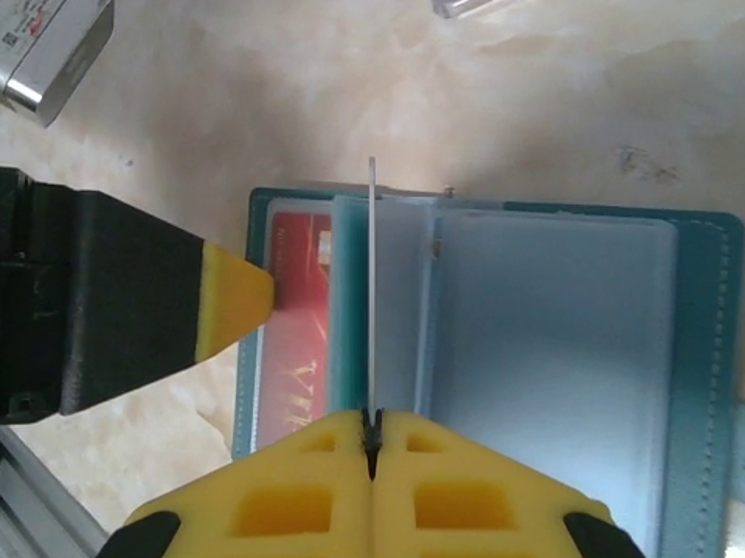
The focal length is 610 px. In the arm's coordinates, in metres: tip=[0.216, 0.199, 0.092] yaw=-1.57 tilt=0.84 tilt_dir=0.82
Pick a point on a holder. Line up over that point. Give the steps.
Holder: at (720, 349)
Going straight down, the gripper lands at: (560, 377)
Gap right in the picture ≈ 0.035 m
Gap up in the picture ≈ 0.009 m
Picture right, in the arm's axes = (cos(yaw), sin(yaw)) = (cos(-1.57), sin(-1.57)) = (0.001, -1.000)
Picture up, in the arm's axes = (-sin(yaw), cos(yaw)) = (1.000, 0.001)
Move = gap right × picture right + gap up × picture up = 0.035 × (0.001, -1.000) + 0.009 × (1.000, 0.001) = (0.009, -0.035) m
New position = tip + move = (0.216, 0.199) + (0.009, -0.035) = (0.225, 0.164) m
Distance to move = √(0.009² + (-0.035)²) = 0.036 m
Already lined up (within 0.02 m)? 0.036 ≥ 0.02, so no
